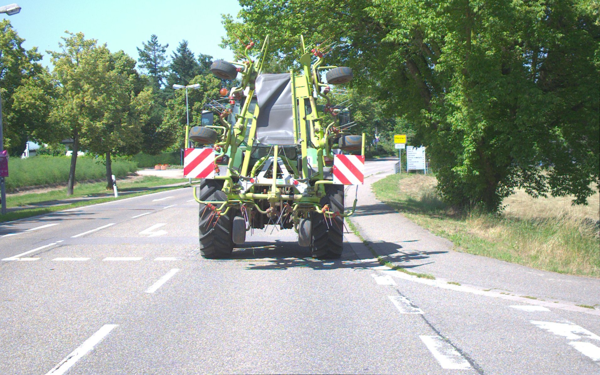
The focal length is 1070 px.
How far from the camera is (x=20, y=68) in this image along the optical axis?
48712 millimetres

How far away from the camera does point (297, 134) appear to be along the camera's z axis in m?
14.4

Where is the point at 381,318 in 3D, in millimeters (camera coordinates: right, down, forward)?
(812, 1307, 10464)

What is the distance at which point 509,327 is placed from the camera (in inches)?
398

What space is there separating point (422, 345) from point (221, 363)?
5.92ft

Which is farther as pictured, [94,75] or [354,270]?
[94,75]

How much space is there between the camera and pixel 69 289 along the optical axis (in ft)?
41.8

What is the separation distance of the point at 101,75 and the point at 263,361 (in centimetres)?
4961

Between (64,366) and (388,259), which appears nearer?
(64,366)

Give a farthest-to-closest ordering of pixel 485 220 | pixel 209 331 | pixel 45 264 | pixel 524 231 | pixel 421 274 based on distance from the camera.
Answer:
pixel 485 220 → pixel 524 231 → pixel 45 264 → pixel 421 274 → pixel 209 331

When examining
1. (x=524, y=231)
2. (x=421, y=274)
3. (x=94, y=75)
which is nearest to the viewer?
(x=421, y=274)

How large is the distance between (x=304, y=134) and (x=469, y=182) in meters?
16.7

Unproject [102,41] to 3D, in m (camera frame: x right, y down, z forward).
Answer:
(-10.64, -7.70, 58.42)

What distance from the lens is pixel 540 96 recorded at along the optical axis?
81.0ft

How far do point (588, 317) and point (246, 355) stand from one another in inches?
174

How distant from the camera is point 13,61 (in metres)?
47.8

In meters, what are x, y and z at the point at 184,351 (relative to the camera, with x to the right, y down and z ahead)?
(-0.90, 1.32, 8.54)

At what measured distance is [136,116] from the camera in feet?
188

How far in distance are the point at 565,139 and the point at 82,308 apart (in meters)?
18.7

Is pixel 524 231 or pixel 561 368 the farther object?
pixel 524 231

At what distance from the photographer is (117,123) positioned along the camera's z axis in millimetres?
61547

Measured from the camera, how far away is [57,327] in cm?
981

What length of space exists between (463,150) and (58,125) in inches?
998
